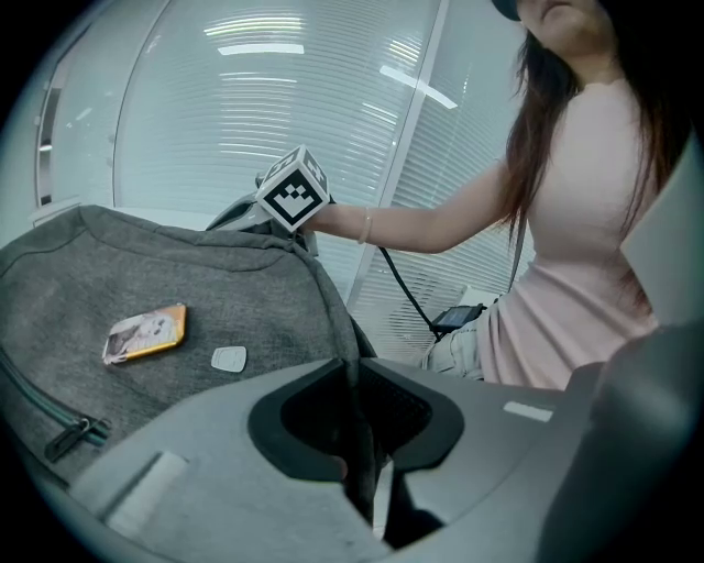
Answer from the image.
in the picture how much farther away point (393,341) is than point (363,188)
[a] 0.20 metres
[b] 0.34 metres
[b]
How far does point (419,195) lie from the point of view of this shot?
[a] 0.08 metres
[b] 0.15 metres
[c] 0.50 metres
[d] 0.27 metres
[c]
Is point (255,307) farther from the camera than point (201,332)?
[a] No
[b] Yes
[b]
